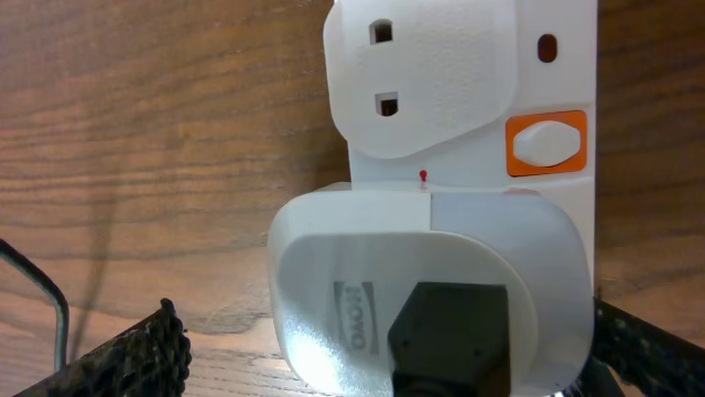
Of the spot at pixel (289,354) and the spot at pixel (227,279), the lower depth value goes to the spot at pixel (289,354).
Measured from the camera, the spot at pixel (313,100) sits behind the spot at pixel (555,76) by 4.3 centimetres.
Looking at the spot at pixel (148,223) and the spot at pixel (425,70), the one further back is the spot at pixel (148,223).
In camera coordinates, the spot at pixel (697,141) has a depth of 10.2 centimetres.
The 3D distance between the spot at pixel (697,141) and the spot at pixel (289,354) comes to 12.8 centimetres.
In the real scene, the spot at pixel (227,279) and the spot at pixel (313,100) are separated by 8.5 centimetres, point to point.
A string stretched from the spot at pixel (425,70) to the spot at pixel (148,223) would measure 13.9 centimetres.
